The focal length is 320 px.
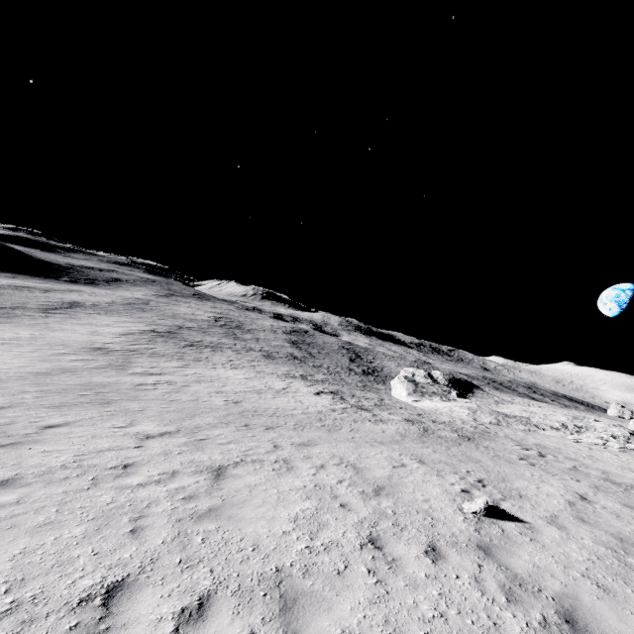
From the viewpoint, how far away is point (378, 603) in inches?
171

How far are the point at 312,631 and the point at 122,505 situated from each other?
13.8 feet

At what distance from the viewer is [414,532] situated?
6.39 metres

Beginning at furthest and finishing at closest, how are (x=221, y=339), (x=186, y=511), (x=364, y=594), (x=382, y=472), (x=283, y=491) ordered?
(x=221, y=339), (x=382, y=472), (x=283, y=491), (x=186, y=511), (x=364, y=594)

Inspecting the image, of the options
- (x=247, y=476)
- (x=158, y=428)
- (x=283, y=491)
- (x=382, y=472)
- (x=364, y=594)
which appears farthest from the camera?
(x=158, y=428)

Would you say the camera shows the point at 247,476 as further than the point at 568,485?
No

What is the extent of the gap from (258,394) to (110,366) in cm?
1206

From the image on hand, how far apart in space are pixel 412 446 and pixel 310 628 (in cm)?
1082

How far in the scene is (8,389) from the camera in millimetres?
13242

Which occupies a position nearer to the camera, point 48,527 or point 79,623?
point 79,623

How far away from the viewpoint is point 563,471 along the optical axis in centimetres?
1293

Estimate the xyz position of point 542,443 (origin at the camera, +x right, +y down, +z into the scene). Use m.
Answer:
(14.34, 8.04, 20.17)

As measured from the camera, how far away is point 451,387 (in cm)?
4841

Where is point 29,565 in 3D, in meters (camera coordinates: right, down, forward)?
(-3.84, 3.31, 4.23)

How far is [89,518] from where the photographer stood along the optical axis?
5.41m

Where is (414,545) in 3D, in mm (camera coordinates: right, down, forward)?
(1823, 4266, 5922)

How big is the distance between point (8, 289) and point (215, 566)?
257 feet

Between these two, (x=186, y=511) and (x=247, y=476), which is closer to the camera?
(x=186, y=511)

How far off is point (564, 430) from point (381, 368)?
43677 millimetres

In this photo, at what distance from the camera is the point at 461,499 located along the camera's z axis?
8.37 m

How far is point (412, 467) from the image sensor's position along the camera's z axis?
1062 cm

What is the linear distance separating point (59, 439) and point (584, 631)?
11.5 metres

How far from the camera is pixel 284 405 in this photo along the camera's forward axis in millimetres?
18781
